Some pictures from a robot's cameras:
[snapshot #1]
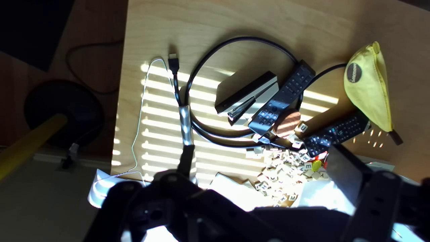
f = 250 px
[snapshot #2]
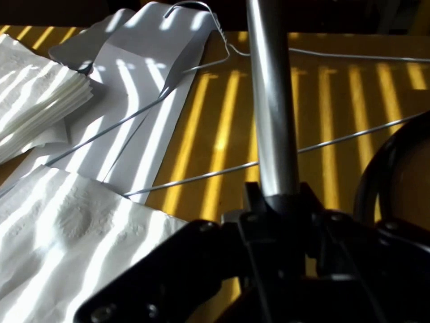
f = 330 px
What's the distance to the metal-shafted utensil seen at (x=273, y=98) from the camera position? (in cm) ~15.0 centimetres
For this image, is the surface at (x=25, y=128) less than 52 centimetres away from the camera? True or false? True
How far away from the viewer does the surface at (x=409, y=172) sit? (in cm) ~24.3 centimetres
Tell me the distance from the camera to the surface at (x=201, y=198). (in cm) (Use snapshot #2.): ~24.2 centimetres
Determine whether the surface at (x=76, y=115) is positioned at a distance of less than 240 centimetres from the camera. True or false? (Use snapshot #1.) True
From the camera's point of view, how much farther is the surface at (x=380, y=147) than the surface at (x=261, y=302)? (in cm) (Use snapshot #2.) ~18.0 centimetres
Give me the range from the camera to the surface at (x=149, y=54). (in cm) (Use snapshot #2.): ~31.9 centimetres
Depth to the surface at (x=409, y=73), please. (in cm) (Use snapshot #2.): ~31.0 centimetres
